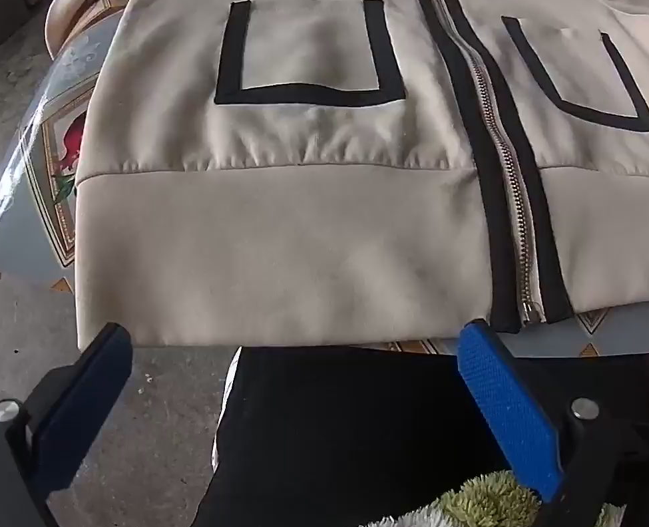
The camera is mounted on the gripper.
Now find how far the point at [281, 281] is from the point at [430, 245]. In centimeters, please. 7.5 cm
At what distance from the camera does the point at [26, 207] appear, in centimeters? 20.5 cm
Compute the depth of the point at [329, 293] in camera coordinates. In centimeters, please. 18.9 cm
